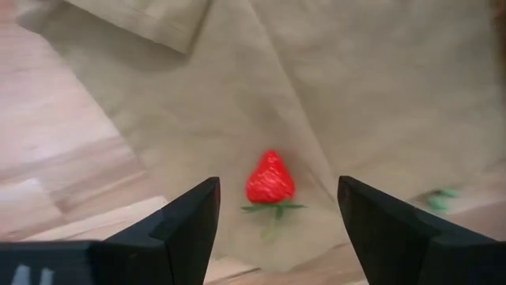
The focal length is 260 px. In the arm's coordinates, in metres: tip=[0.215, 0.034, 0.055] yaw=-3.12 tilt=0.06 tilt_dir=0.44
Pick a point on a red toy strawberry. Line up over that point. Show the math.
Red toy strawberry: at (269, 184)
Spot straight below the gripper: (280, 136)
Offset right in the picture: about -0.006 m
Offset up in the picture: about -0.026 m
Picture right, in the arm's axes = (cos(yaw), sin(yaw)) = (cos(-3.12), sin(-3.12)) = (-1.000, -0.022)
Picture up, in the arm's axes = (-sin(yaw), cos(yaw)) = (0.022, -1.000)
Move = offset right * picture right + offset up * picture up = -0.006 * (-1.000, -0.022) + (-0.026) * (0.022, -1.000) = (0.005, 0.026) m
Goal = tip + move = (0.215, 0.034) + (0.005, 0.026) = (0.220, 0.060) m
Length of the move = sqrt(0.005^2 + 0.026^2) = 0.026 m
Lined up before the move (within 0.02 m)? 0.026 >= 0.02, so no
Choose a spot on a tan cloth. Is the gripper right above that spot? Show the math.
Tan cloth: at (350, 83)
Spot straight below the gripper: (280, 136)
Offset right in the picture: about 0.043 m
Offset up in the picture: about 0.033 m
Picture right, in the arm's axes = (cos(yaw), sin(yaw)) = (cos(-3.12), sin(-3.12)) = (-1.000, -0.022)
Picture up, in the arm's axes = (-sin(yaw), cos(yaw)) = (0.022, -1.000)
Move = offset right * picture right + offset up * picture up = 0.043 * (-1.000, -0.022) + 0.033 * (0.022, -1.000) = (-0.042, -0.034) m
Goal = tip + move = (0.215, 0.034) + (-0.042, -0.034) = (0.173, 0.000) m
Length of the move = sqrt((-0.042)^2 + (-0.034)^2) = 0.054 m
Lined up (within 0.02 m)? 0.054 >= 0.02, so no
